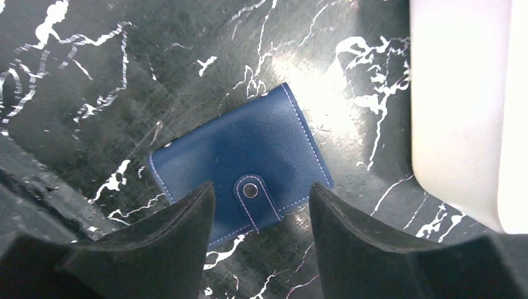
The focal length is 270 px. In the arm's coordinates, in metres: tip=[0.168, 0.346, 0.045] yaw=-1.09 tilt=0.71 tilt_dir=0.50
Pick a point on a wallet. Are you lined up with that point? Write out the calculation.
Wallet: pixel (249, 152)
Where the gripper would land, going straight down: (252, 172)
Error right in the image ≈ -0.002 m
Error up in the image ≈ 0.013 m
Image right, in the arm's axes = (cos(yaw), sin(yaw)) = (cos(-1.09), sin(-1.09)) = (0.462, -0.887)
Image up, in the arm's axes = (-sin(yaw), cos(yaw)) = (0.887, 0.462)
Move = error right * image right + error up * image up = -0.002 * (0.462, -0.887) + 0.013 * (0.887, 0.462) = (0.011, 0.008) m
Target = tip + move = (0.168, 0.346) + (0.011, 0.008) = (0.179, 0.354) m
Length of the move = sqrt(0.011^2 + 0.008^2) = 0.014 m
Lined up (within 0.02 m)? 0.014 < 0.02, so yes
